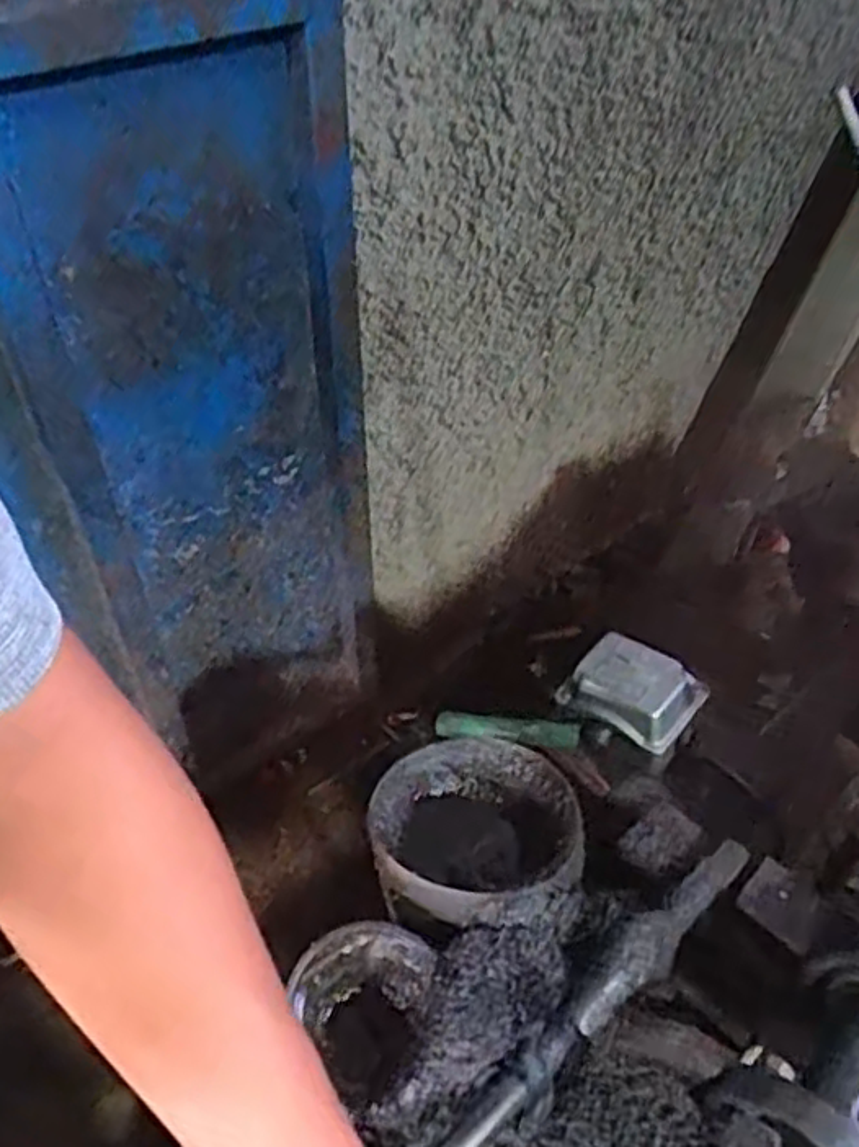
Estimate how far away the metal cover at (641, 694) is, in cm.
62.7
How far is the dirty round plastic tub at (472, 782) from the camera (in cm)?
53.7
